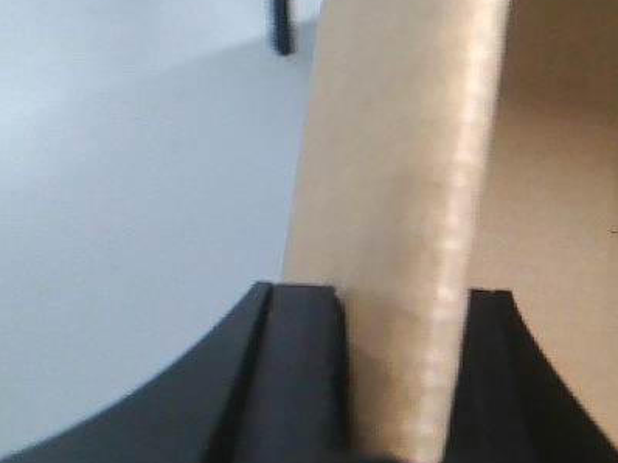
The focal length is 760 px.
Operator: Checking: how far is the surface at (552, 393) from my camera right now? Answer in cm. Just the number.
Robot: 9.0
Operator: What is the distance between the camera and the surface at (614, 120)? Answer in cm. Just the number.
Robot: 34.2
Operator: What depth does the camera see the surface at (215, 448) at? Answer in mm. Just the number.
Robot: 75
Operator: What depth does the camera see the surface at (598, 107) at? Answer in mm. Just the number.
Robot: 342
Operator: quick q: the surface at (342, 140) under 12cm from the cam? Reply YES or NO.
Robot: NO
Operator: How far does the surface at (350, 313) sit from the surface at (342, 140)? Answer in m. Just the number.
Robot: 0.051
